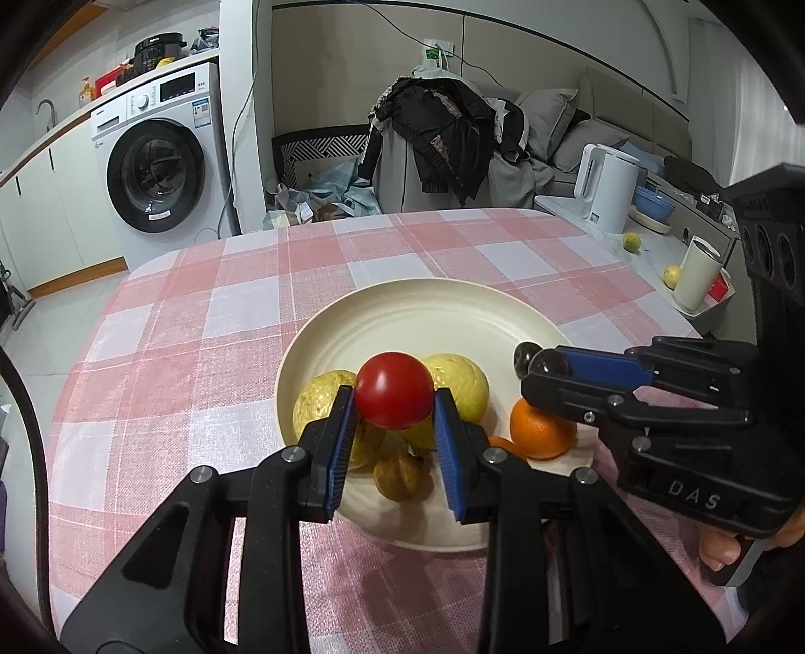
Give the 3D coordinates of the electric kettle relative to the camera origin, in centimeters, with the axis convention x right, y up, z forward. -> (54.9, 36.8, 59.1)
